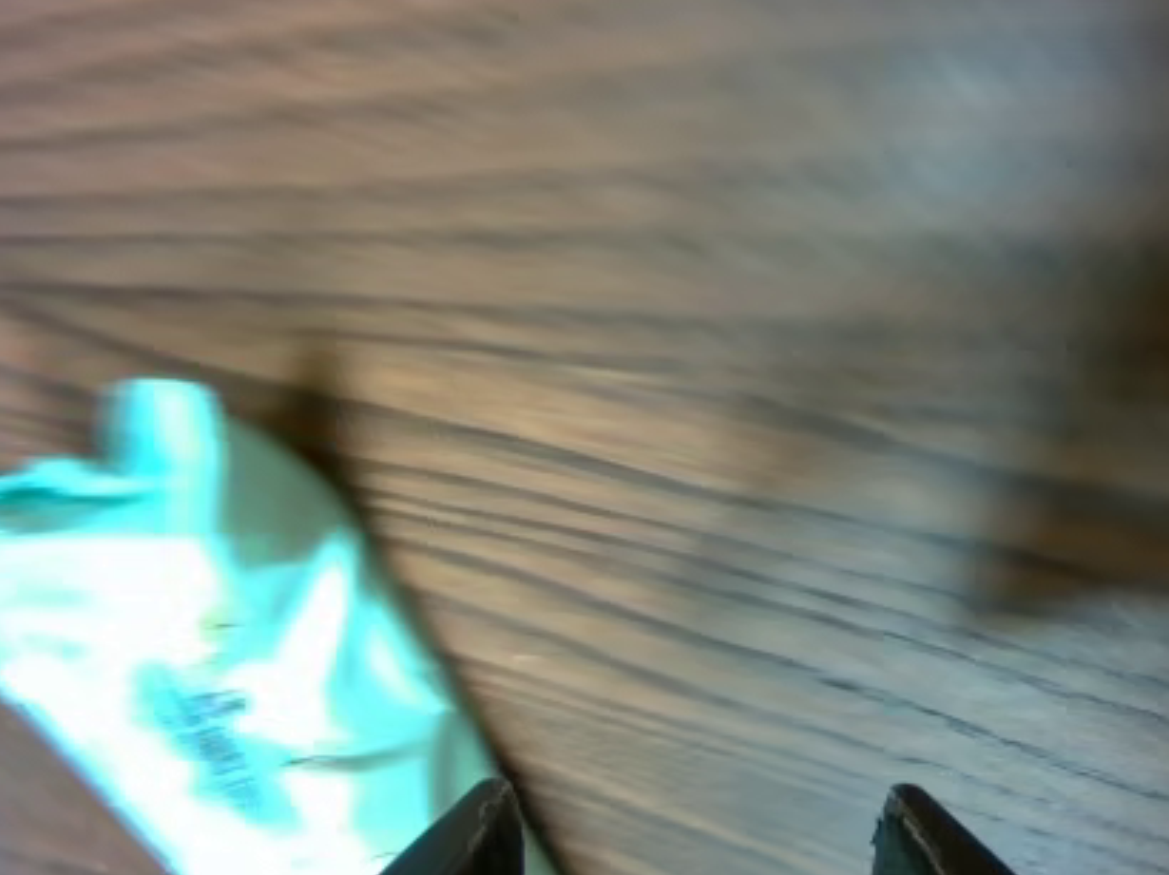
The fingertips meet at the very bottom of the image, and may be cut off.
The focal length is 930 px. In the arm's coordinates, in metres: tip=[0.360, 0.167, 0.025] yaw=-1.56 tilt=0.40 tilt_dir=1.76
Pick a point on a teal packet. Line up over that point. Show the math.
Teal packet: pixel (146, 580)
Going straight down, the gripper lands at: (785, 658)
Offset right in the picture: about -0.081 m
Offset up in the picture: about 0.007 m
Picture right, in the arm's axes = (cos(yaw), sin(yaw)) = (cos(-1.56), sin(-1.56)) = (0.011, -1.000)
Picture up, in the arm's axes = (-sin(yaw), cos(yaw)) = (1.000, 0.011)
Move = offset right * picture right + offset up * picture up = -0.081 * (0.011, -1.000) + 0.007 * (1.000, 0.011) = (0.006, 0.081) m
New position = tip + move = (0.360, 0.167) + (0.006, 0.081) = (0.366, 0.248) m
Length of the move = sqrt(0.006^2 + 0.081^2) = 0.081 m
Lined up already (within 0.02 m)? 0.081 >= 0.02, so no
